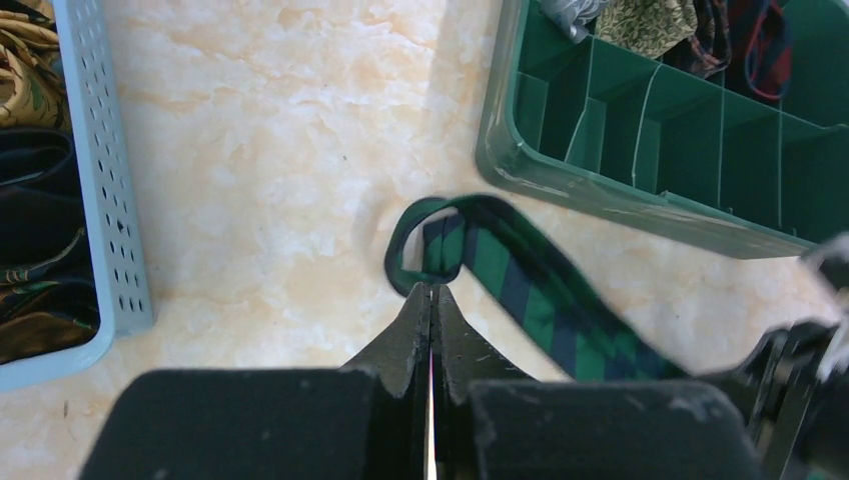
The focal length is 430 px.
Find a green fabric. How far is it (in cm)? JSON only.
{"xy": [485, 239], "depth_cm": 33.2}
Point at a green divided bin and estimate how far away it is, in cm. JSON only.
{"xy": [623, 139], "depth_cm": 35.1}
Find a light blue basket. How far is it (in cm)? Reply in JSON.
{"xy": [125, 305], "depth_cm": 21.8}
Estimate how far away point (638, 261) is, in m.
0.370
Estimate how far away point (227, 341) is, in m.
0.277
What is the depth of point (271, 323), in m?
0.285
